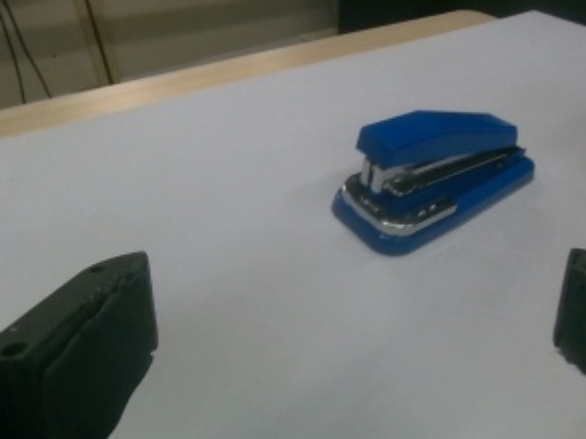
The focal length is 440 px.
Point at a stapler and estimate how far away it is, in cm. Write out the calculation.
Pixel: (448, 165)
Opposite edges: (337, 217), (507, 123)
Size in pixels = sqrt((507 - 337)^2 + (217 - 123)^2) = 194 px
True size ≈ 11.6 cm
Depth = focal length * true size / size in pixels = 440 * 11.6 / 194 = 26.3 cm
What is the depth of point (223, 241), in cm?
23.5
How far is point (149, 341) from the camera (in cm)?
8.6
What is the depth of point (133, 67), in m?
1.377
